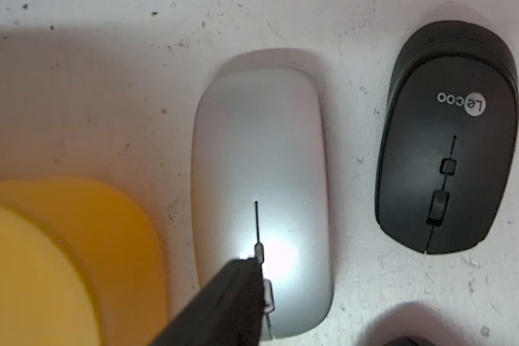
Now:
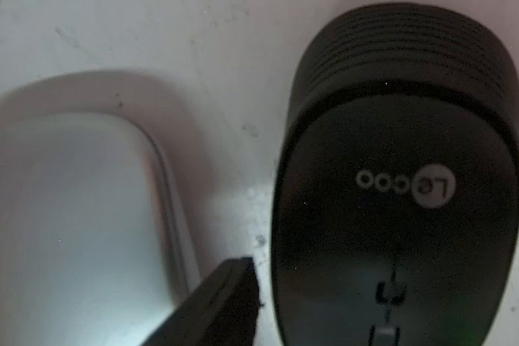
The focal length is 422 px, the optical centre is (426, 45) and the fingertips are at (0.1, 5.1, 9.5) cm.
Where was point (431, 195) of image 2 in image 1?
[473, 108]
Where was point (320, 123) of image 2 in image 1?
[420, 68]
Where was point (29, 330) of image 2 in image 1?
[245, 180]
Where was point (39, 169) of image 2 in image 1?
[258, 93]
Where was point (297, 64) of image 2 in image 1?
[398, 52]
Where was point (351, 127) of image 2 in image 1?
[436, 71]
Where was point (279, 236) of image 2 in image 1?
[390, 131]
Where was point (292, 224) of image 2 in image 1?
[398, 123]
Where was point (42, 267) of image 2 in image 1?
[256, 144]
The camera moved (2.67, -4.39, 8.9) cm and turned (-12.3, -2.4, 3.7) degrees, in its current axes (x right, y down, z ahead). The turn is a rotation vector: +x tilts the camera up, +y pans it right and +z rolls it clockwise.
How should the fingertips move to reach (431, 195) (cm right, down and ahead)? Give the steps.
Match in image 1: (473, 108)
Lens distortion: small
With the camera's turn undone = (473, 108) rotated by (12.3, 2.4, -3.7) degrees = (492, 13)
Disparity in y = 13 - 195 = -182 px
Pixels from centre = 13 - 45 = -32 px
Depth = (focal length * move down - pixels from centre * move ahead) / disparity = (422 * (-4.39) - (-32) * 8.9) / (-182) = (-1852.58 - (-284.8)) / (-182) = -1567.78 / (-182) = 8.6 cm
Right of the camera ~ 0.1 cm
Down from the camera ~ 2.8 cm
From the fingertips = (right, down, depth) - fingertips = (0.1, 2.8, 8.6) - (0.1, 5.1, 9.5) = (0.0, -2.3, -0.9) cm
If I closed now, would that point be between the fingertips? no
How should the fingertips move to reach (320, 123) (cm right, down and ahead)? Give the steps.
Match in image 1: (420, 68)
Lens distortion: small
With the camera's turn undone = (420, 68) rotated by (12.3, 2.4, -3.7) degrees = (436, -23)
Disparity in y = -23 - 123 = -146 px
Pixels from centre = -23 - 45 = -68 px
Depth = (focal length * move down - pixels from centre * move ahead) / disparity = (422 * (-4.39) - (-68) * 8.9) / (-146) = (-1852.58 - (-605.2)) / (-146) = -1247.38 / (-146) = 8.5 cm
Right of the camera = (x - centre x) * depth / focal length = (320 - 426) * 8.5 / 422 = -2.1 cm
Down from the camera = (y - centre y) * depth / focal length = (123 - 45) * 8.5 / 422 = 1.6 cm
From the fingertips = (right, down, depth) - fingertips = (-2.1, 1.6, 8.5) - (0.1, 5.1, 9.5) = (-2.2, -3.5, -1.0) cm
If I closed now, would that point be between the fingertips? no
